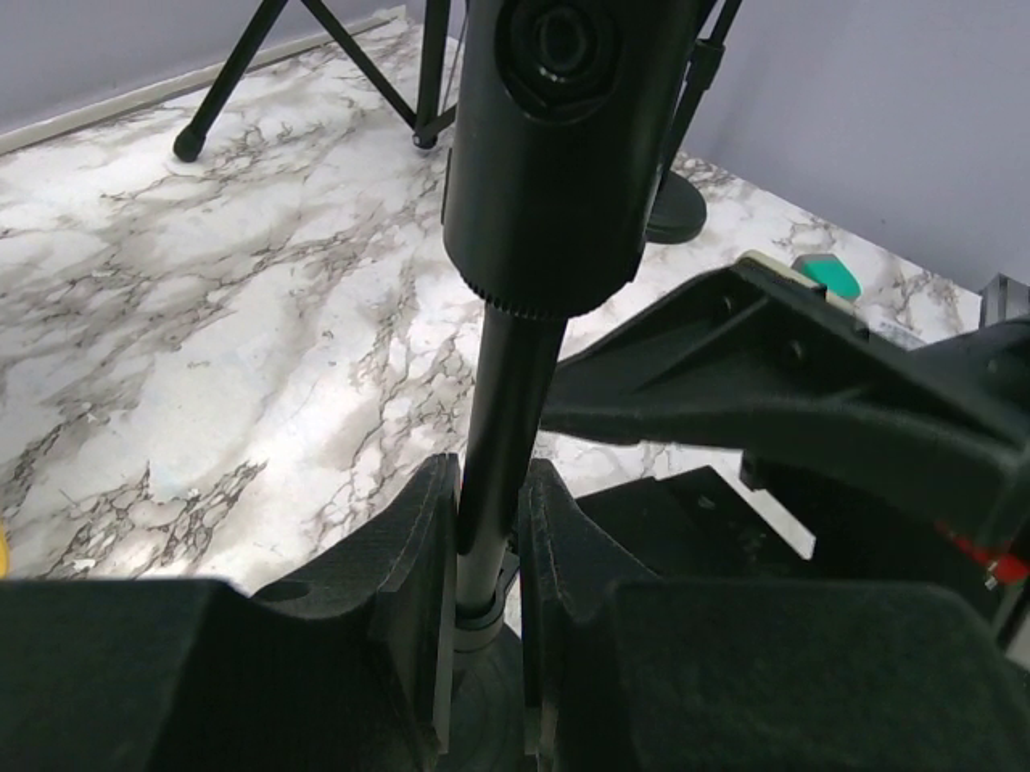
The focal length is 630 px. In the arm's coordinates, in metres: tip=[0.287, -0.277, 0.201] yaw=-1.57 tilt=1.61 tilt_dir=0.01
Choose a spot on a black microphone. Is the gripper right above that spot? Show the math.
Black microphone: at (549, 145)
Going straight down, the gripper lands at: (424, 705)
Error right in the picture ≈ -0.009 m (measured in the arm's xy plane; from this camera angle, the point appears right of the landing spot)
Error up in the picture ≈ -0.026 m (measured in the arm's xy plane; from this camera angle, the point appears above the landing spot)
Picture right, in the arm's axes = (cos(yaw), sin(yaw)) = (cos(-1.57), sin(-1.57)) = (0.001, -1.000)
Picture up, in the arm's axes = (-sin(yaw), cos(yaw)) = (1.000, 0.001)
Move = error right * picture right + error up * picture up = -0.009 * (0.001, -1.000) + (-0.026) * (1.000, 0.001) = (-0.026, 0.009) m
New position = tip + move = (0.287, -0.277) + (-0.026, 0.009) = (0.261, -0.268) m
Distance to move = sqrt((-0.026)^2 + 0.009^2) = 0.028 m
Lined up (within 0.02 m)? 0.028 >= 0.02, so no
